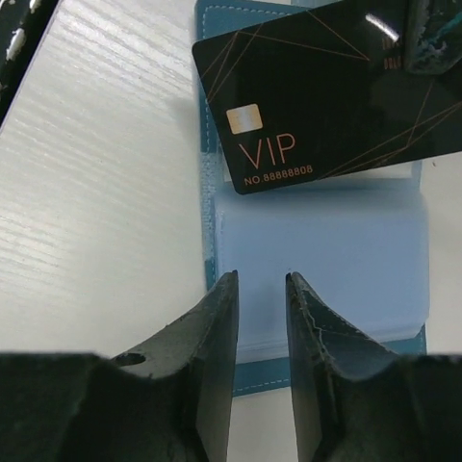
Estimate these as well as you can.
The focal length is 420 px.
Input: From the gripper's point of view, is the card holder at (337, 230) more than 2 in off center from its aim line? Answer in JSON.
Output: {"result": false}
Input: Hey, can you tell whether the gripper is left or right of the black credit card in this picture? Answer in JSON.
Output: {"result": "left"}
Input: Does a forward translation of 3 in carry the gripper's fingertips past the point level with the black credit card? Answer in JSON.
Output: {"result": true}
